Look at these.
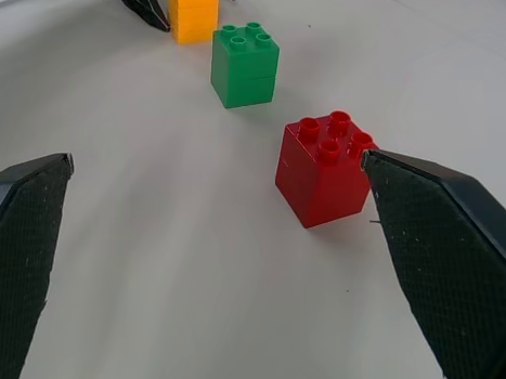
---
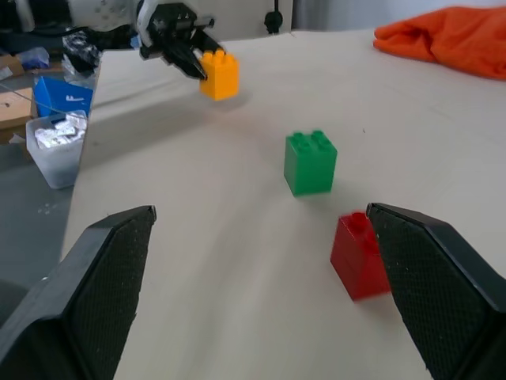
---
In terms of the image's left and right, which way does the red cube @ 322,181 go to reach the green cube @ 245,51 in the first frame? left
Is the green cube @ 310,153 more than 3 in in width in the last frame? no
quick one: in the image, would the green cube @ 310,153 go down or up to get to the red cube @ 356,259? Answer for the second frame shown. down
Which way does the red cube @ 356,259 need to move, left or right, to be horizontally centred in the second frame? left
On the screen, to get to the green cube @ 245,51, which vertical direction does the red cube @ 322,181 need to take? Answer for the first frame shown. up
